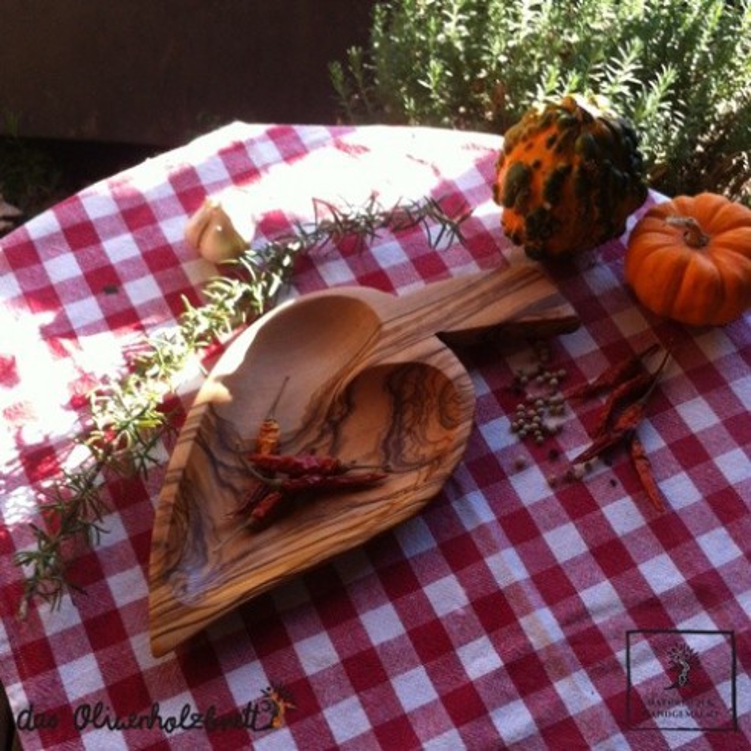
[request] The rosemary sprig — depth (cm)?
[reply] 98.1 cm
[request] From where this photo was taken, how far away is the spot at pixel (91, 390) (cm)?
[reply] 98.7 cm
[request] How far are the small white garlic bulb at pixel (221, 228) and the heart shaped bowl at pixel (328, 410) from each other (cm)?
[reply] 13.3 cm
